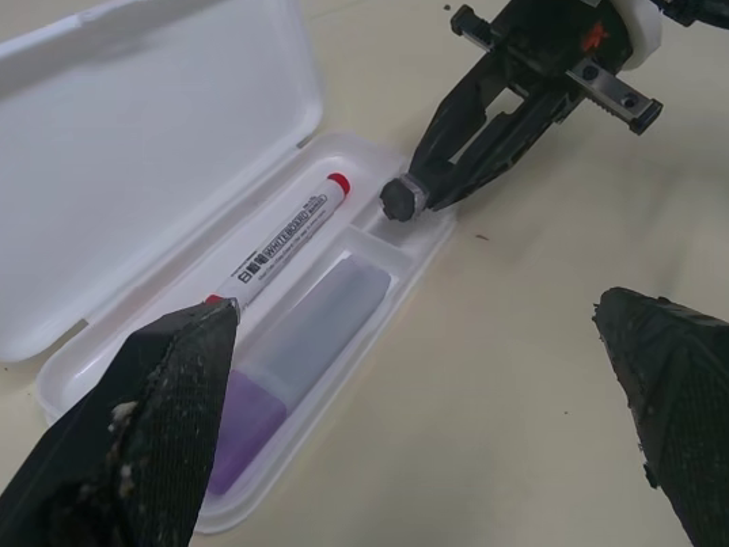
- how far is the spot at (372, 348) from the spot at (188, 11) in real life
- I get 158 mm.
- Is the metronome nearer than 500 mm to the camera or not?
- No metronome in view, so I can't say.
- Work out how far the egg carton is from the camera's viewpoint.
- I can't see the egg carton here.
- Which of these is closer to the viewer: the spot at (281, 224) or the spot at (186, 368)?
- Pretty sure it's the spot at (186, 368).
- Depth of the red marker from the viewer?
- Its depth is about 245 mm.
